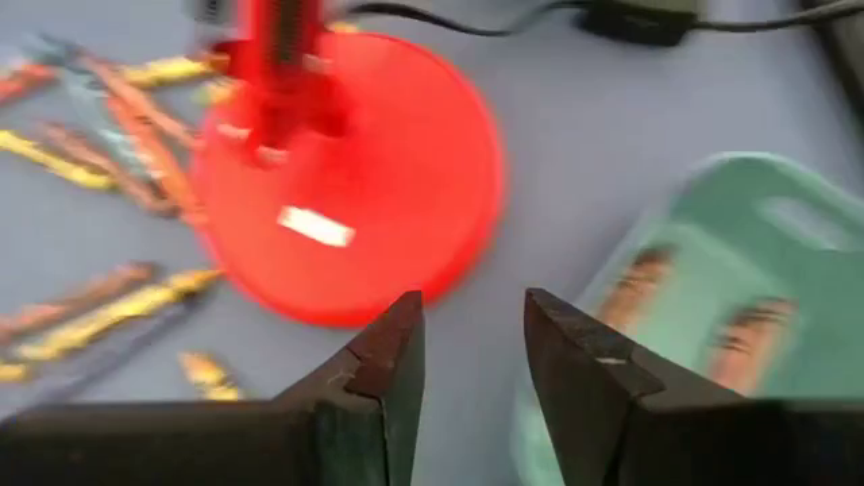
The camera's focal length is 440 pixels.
Input: Where's the green tray near (758, 230) relative to the claw, left or right? Return JSON.
Output: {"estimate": "right"}
Input: How much must you move, and which ways, to put your fingers on the yellow crayon near (78, 174)? Give it in cm. A rough figure will do. Return JSON. Count right and up and forward as positive.
Output: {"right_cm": -19, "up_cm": 1, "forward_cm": 12}
Input: Does the TCP fall short of the green tray near (758, 230) after 20 cm along its heading? Return JSON.
Output: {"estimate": false}
